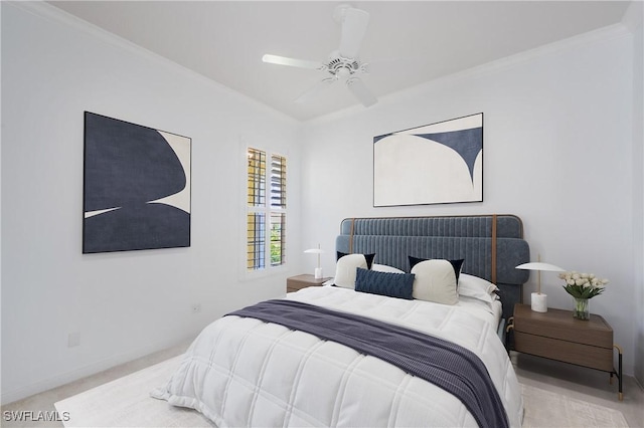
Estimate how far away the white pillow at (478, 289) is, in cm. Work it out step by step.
Edge pixels: (458, 285), (499, 296)
True size ≈ 39.0 cm
Size in the image = √((499 - 458)² + (296 - 285)²) = 42 px
Focal length ≈ 290 px
Depth = focal length · true size / size in the image = 290 · 39.0 / 42 = 269.3 cm
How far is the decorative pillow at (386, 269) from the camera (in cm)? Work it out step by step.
Edge pixels: (372, 266), (404, 271)
True size ≈ 35.2 cm
Size in the image = √((404 - 372)² + (271 - 266)²) = 32 px
Depth = focal length · true size / size in the image = 290 · 35.2 / 32 = 319.0 cm
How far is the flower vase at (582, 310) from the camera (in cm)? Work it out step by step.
Edge pixels: (582, 298), (582, 320)
True size ≈ 17.6 cm
Size in the image = 320 - 298 = 22 px
Depth = focal length · true size / size in the image = 290 · 17.6 / 22 = 232.0 cm
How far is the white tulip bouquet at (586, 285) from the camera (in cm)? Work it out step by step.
Edge pixels: (559, 276), (608, 282)
True size ≈ 38.5 cm
Size in the image = √((608 - 559)² + (282 - 276)²) = 49 px
Depth = focal length · true size / size in the image = 290 · 38.5 / 49 = 227.9 cm
